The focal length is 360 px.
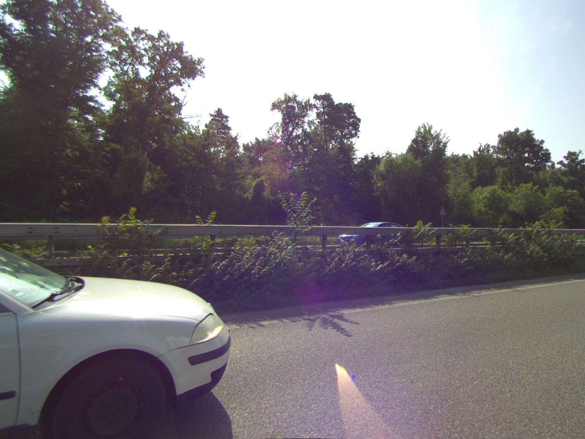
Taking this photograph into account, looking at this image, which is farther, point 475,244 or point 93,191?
point 93,191

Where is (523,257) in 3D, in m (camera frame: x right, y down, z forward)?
(6.92, 1.09, 10.56)

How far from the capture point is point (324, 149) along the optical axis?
55.3 m

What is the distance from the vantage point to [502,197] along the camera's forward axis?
2317 inches

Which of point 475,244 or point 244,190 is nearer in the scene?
point 475,244

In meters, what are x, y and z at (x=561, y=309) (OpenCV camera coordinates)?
(4.71, 1.52, 6.15)

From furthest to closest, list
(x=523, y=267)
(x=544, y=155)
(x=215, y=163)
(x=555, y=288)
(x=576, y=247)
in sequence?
(x=544, y=155) → (x=215, y=163) → (x=576, y=247) → (x=523, y=267) → (x=555, y=288)

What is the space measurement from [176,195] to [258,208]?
8742 millimetres

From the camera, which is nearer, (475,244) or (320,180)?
(475,244)

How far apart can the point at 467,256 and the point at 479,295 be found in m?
2.31

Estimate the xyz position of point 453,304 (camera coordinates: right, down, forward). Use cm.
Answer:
(295, 149, 649)

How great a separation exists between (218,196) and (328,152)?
68.4 ft

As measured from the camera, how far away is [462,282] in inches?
352

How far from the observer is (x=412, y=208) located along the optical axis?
4347cm

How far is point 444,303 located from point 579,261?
29.9 ft

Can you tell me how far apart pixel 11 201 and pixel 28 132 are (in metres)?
5.38

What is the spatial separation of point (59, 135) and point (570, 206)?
290 feet

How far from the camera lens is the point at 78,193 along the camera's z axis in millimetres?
29804

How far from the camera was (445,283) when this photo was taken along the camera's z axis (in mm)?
8701

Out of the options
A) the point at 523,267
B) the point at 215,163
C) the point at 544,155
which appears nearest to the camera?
the point at 523,267

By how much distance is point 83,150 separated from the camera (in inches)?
1191

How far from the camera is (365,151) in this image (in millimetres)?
55625

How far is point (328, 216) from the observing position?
40101mm
